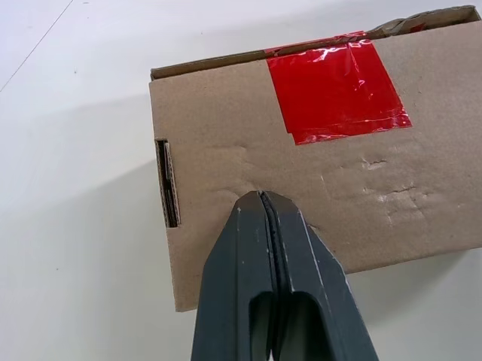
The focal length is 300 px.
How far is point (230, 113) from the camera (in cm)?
11.2
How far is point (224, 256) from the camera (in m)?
0.07
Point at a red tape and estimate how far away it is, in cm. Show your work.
Pixel: (335, 88)
Endpoints: (278, 104), (391, 82)
Size in the image = √((391 − 278)² + (104 − 82)²) = 115 px
True size ≈ 4.5 cm
Depth = focal length × true size / size in the image = 300 × 4.5 / 115 = 11.7 cm
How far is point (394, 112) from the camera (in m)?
0.11
